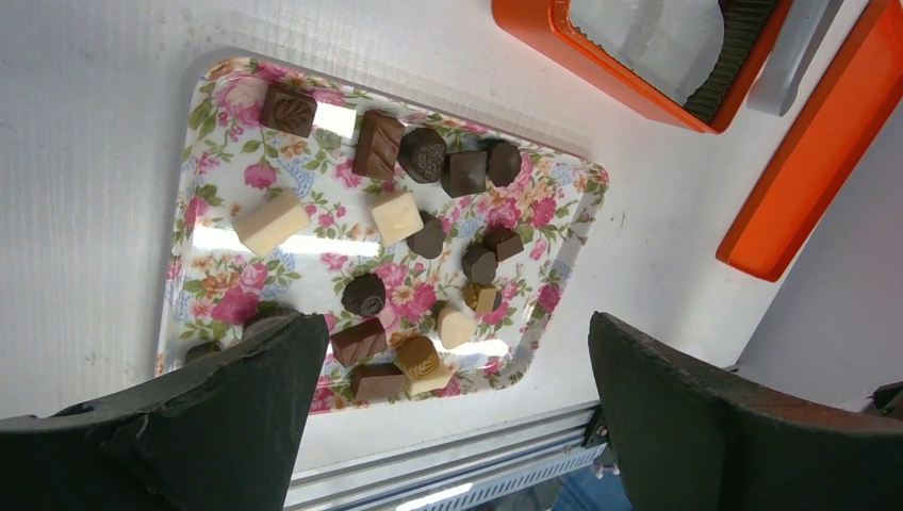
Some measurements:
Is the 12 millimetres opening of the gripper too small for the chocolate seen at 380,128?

Yes

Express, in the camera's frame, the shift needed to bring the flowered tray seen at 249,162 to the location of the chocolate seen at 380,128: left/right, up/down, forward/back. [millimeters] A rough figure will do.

Right 65 millimetres, up 22 millimetres and forward 16 millimetres

